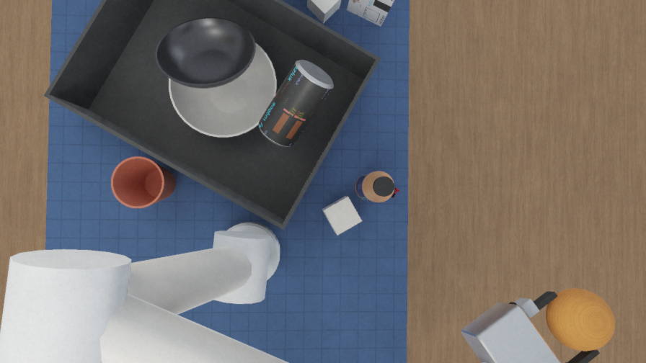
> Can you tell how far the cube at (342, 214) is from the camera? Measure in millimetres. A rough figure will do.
718
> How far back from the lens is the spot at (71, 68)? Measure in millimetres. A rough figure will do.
638
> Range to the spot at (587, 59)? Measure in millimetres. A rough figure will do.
1582
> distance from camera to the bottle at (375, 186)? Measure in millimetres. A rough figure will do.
632
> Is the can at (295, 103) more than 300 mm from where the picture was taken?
yes
